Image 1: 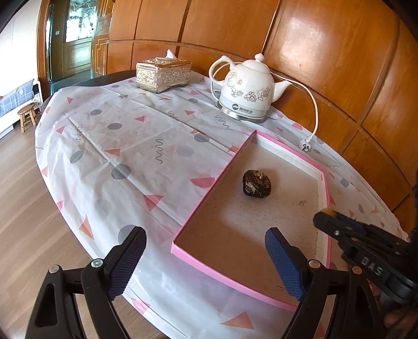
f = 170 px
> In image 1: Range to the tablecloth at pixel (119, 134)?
11.2 inches
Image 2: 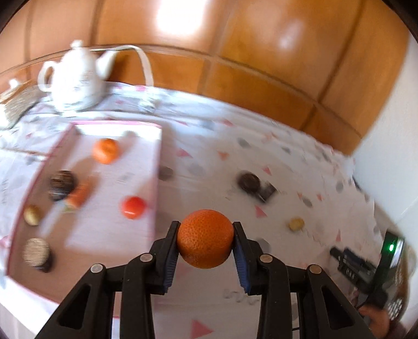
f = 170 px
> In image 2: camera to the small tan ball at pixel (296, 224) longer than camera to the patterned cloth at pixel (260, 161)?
no
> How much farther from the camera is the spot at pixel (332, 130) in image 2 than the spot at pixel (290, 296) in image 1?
15.7 inches
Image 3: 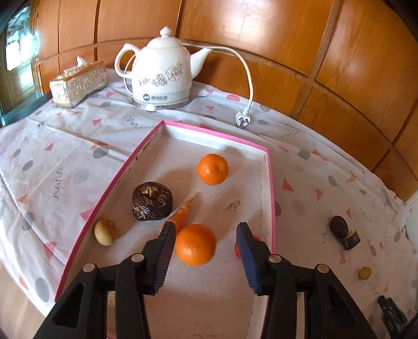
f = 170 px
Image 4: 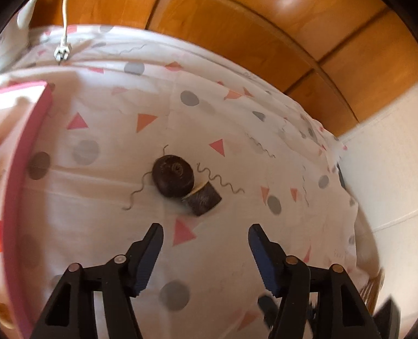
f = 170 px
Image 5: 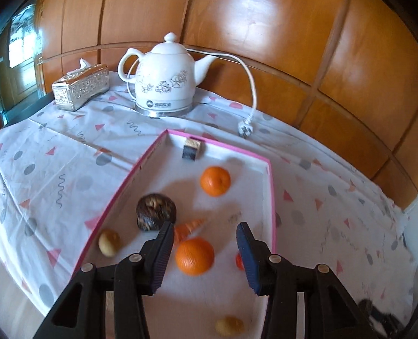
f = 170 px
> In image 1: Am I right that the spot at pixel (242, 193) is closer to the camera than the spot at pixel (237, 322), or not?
no
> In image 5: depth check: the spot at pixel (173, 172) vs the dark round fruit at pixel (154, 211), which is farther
the spot at pixel (173, 172)
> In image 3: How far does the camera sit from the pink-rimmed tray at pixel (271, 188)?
8.1 inches
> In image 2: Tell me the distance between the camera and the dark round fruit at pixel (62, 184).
6.1 inches
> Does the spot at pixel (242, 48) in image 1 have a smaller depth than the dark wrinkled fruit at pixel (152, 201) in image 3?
no
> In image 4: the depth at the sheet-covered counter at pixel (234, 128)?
10.1 inches
